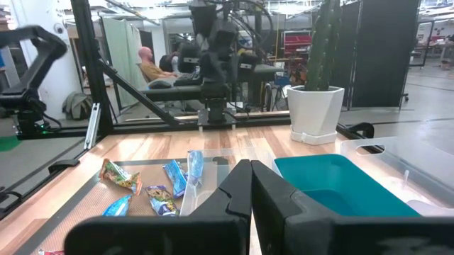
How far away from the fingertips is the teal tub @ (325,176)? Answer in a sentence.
The gap is 13.6 inches.
